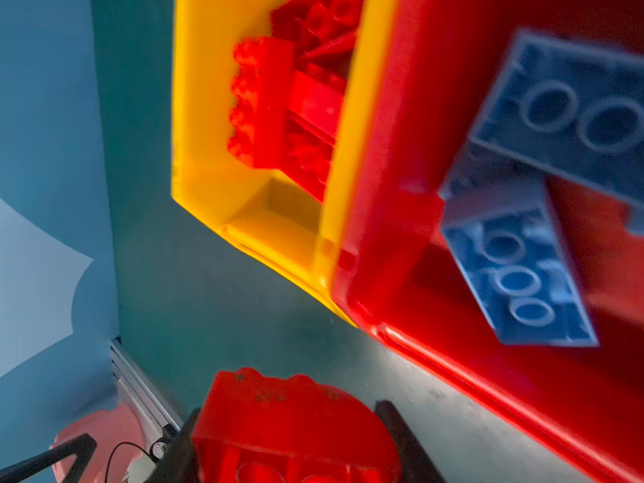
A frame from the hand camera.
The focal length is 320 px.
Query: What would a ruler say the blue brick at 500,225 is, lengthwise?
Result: approx. 6.3 cm
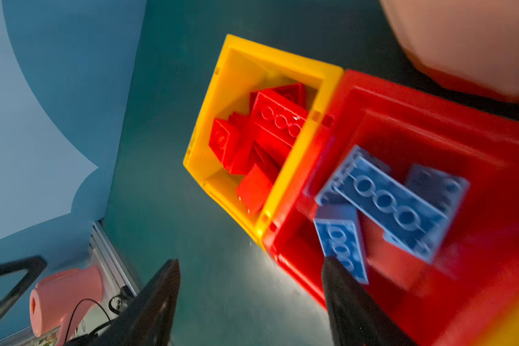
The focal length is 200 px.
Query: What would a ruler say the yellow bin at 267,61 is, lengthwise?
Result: approx. 17.2 cm
